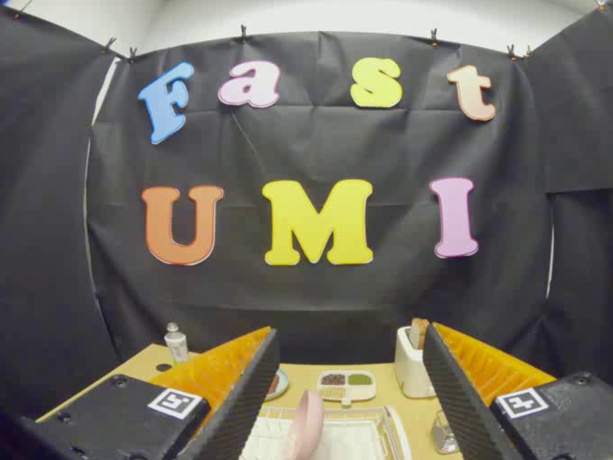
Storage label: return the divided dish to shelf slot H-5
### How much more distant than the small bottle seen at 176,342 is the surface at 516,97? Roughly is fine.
approx. 167 millimetres

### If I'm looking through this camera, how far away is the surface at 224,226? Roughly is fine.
approx. 958 millimetres

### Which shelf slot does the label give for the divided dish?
The label gives shelf slot H-5.

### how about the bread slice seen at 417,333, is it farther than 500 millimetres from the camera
yes

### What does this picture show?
A two-fingered gripper with orange pads is held over a table with a toaster, a divided dish and other items, in front of a black backdrop with colorful letters spelling "Fast UMI".

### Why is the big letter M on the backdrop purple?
The big letter M is actually yellow, not purple.

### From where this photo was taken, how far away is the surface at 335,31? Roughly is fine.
approx. 910 millimetres

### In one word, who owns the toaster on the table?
Unknown

